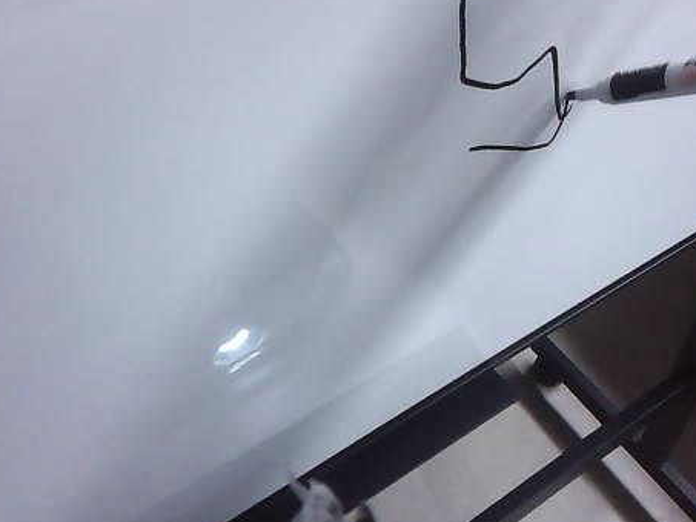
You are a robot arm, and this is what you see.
**Question:** How far into the scene is the marker pen at [689, 74], counting from the camera?
A) 55.6 cm
B) 27.6 cm
**Answer:** B) 27.6 cm

**Question:** The surface at [526, 395] vs the surface at [682, 86], which is nearer the lens?
A) the surface at [526, 395]
B) the surface at [682, 86]
**Answer:** B) the surface at [682, 86]

**Question:** Depth comparison between the surface at [77, 9] and the surface at [484, 186]: which is farther?
A) the surface at [77, 9]
B) the surface at [484, 186]
**Answer:** B) the surface at [484, 186]

**Question:** Okay, the surface at [358, 432] versus the surface at [650, 453]: which one's closer to the camera?
A) the surface at [358, 432]
B) the surface at [650, 453]
**Answer:** A) the surface at [358, 432]

**Question:** Depth estimate for the surface at [437, 171], please.
A) 32.8 cm
B) 10.5 cm
C) 22.5 cm
D) 15.4 cm
**Answer:** A) 32.8 cm

